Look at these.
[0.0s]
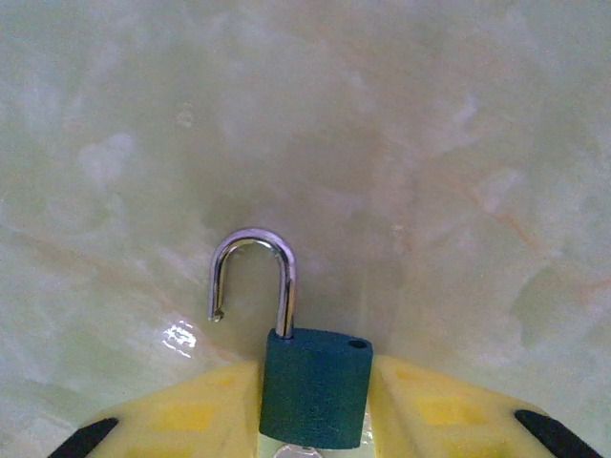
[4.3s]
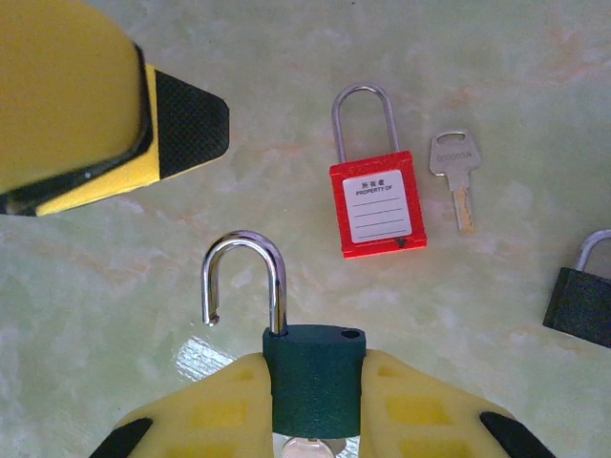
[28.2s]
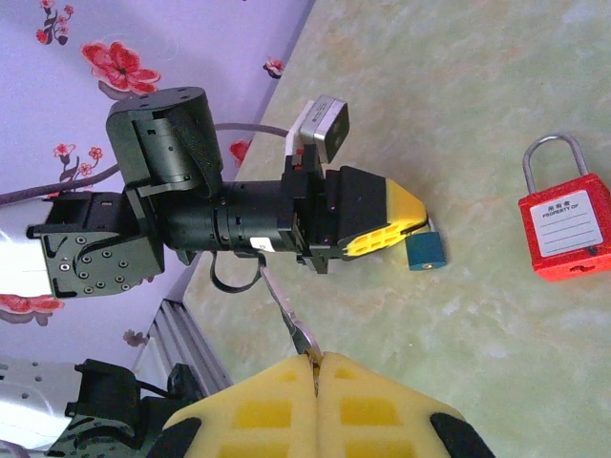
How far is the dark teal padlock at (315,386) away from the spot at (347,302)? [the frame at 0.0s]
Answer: That's roughly 0.8 inches.
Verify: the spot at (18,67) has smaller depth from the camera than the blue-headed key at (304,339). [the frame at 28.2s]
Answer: no
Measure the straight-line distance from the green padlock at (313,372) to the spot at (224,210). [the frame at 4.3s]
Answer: Straight line: 5.6 inches.
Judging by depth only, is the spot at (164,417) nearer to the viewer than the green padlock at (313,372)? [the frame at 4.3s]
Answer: yes
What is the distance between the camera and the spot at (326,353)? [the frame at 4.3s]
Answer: About 3.3 inches from the camera.
